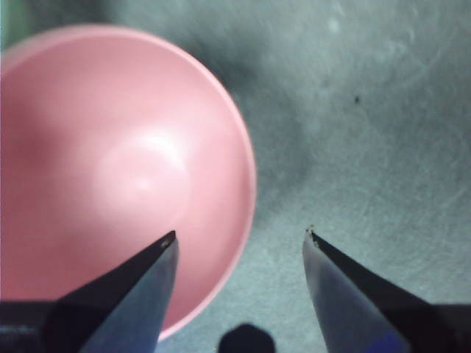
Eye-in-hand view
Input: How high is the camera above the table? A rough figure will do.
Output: 237mm.
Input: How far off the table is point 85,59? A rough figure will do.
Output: 63mm.
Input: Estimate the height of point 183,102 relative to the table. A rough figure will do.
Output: 32mm.
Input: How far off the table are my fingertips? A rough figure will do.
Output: 114mm.
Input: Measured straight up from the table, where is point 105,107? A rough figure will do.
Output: 33mm.
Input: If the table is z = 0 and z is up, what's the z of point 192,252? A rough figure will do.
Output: 38mm.
